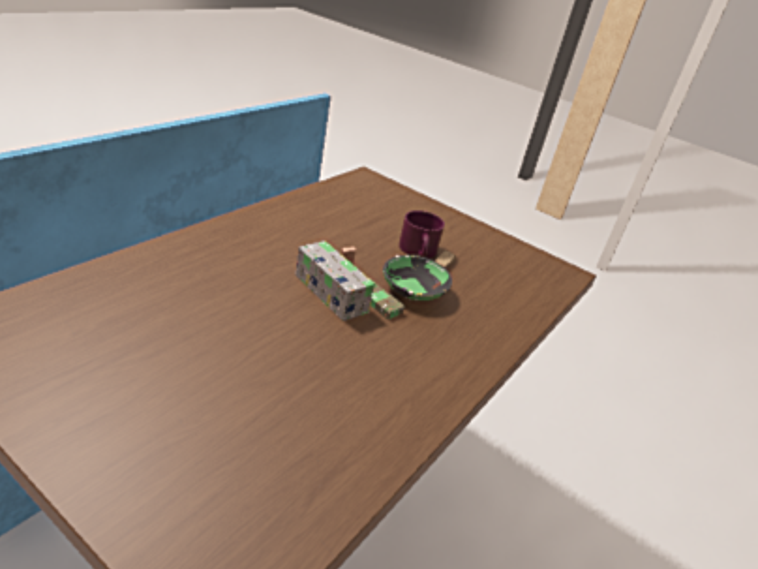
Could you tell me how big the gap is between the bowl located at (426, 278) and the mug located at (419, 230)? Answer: 1.8 centimeters
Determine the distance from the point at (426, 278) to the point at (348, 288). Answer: 19.7 centimeters
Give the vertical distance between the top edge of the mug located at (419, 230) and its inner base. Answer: 5.8 centimeters
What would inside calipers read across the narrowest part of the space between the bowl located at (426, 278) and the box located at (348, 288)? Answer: 5.1 centimeters
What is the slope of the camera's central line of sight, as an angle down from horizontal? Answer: 33°
